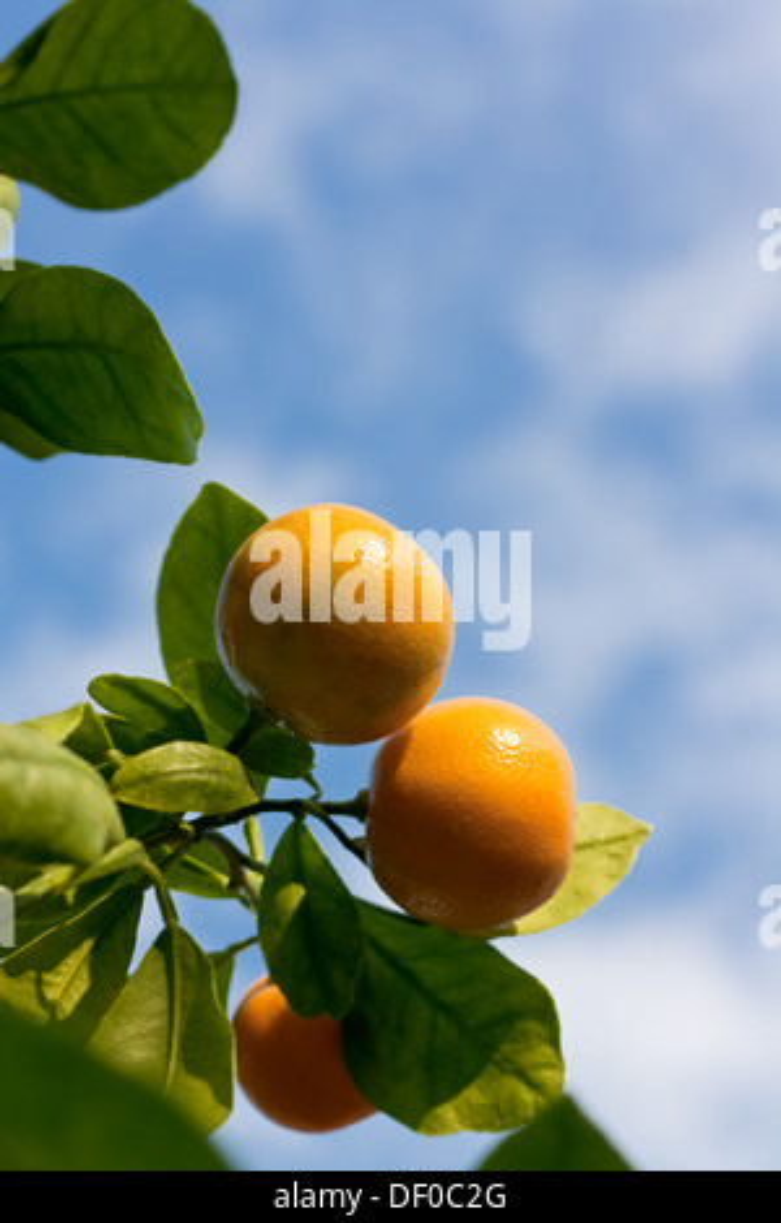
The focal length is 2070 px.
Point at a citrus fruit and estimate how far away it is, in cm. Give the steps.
Location: (334, 623)
Edge pixels: (251, 537), (417, 711)
Apparent size = √((417 − 251)² + (711 − 537)²) = 240 px
Real size ≈ 4.6 cm
Distance = focal length × real size / apparent size = 2070 × 4.6 / 240 = 39.7 cm
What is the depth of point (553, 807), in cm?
41.6
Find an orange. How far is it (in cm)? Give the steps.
Location: (472, 815)
Edge pixels: (454, 930), (490, 701)
Apparent size = √((490 − 454)² + (930 − 701)²) = 232 px
Real size ≈ 4.6 cm
Distance = focal length × real size / apparent size = 2070 × 4.6 / 232 = 41.0 cm
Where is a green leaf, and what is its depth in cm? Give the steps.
Location: (449, 1031)
Edge pixels: (360, 906), (537, 1112)
Apparent size = √((537 − 360)² + (1112 − 906)²) = 272 px
Real size ≈ 5.6 cm
Distance = focal length × real size / apparent size = 2070 × 5.6 / 272 = 42.6 cm
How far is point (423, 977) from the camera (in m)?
0.431
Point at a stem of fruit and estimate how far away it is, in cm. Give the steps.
Location: (298, 815)
Edge pixels: (196, 820), (363, 815)
Apparent size = √((363 − 196)² + (820 − 815)²) = 167 px
Real size ≈ 3.5 cm
Distance = focal length × real size / apparent size = 2070 × 3.5 / 167 = 43.4 cm
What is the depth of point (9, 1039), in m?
0.226
